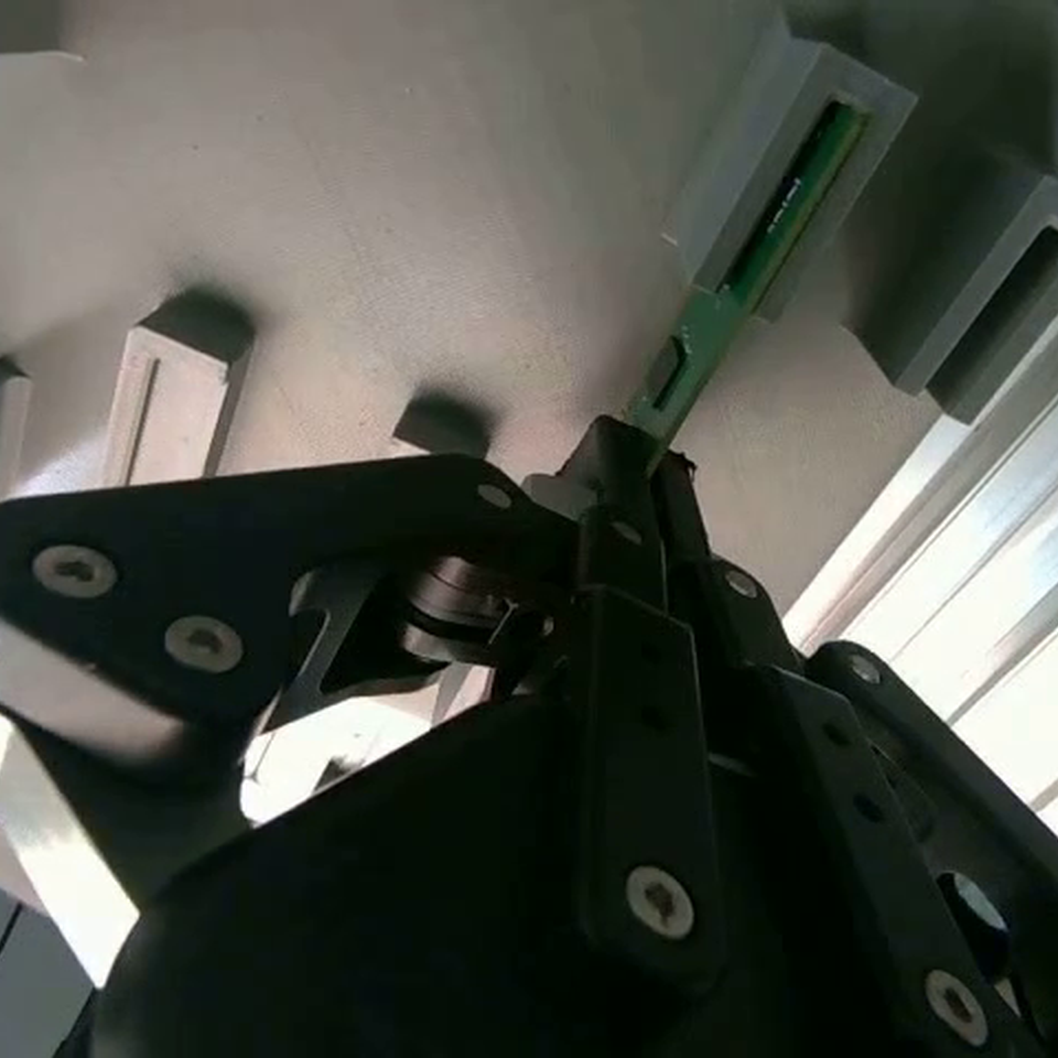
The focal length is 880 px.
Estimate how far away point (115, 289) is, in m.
0.155
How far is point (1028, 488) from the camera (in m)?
0.176
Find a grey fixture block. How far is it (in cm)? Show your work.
Pixel: (799, 76)
Endpoints: (712, 290), (845, 56)
Apparent span = √((845 − 712)² + (290 − 56)²) = 269 px
Real span ≈ 3.6 cm
Distance from the camera = focal length × real span ÷ apparent span = 880 × 3.6 ÷ 269 = 11.8 cm
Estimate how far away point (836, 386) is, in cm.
15.9
